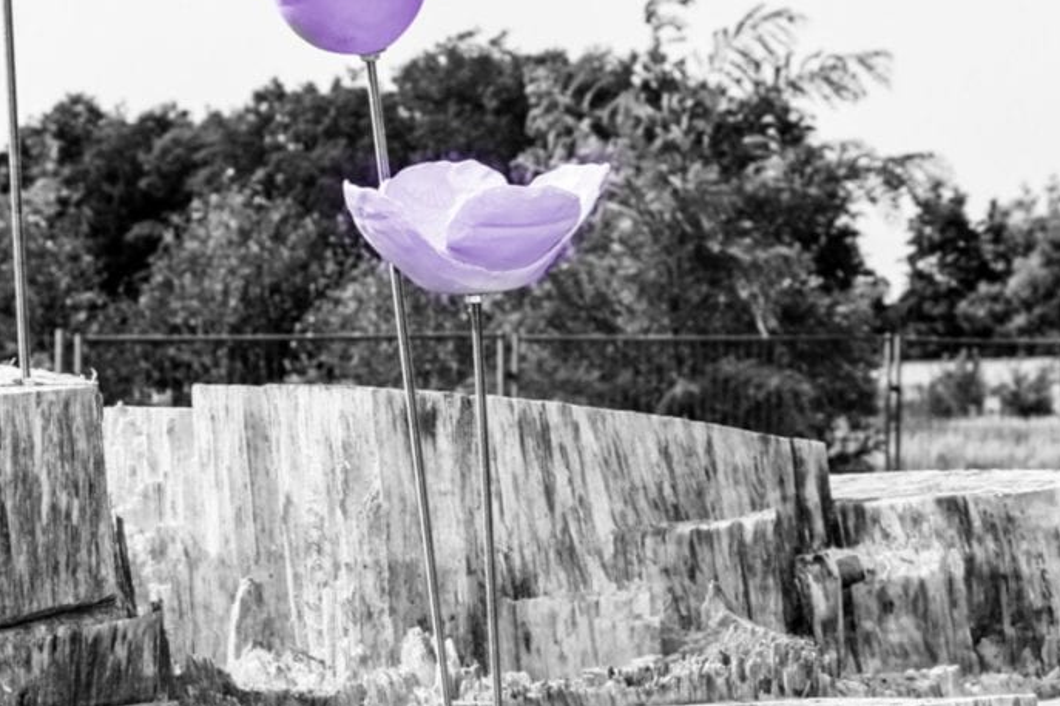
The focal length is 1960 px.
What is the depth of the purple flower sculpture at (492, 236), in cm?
287.3
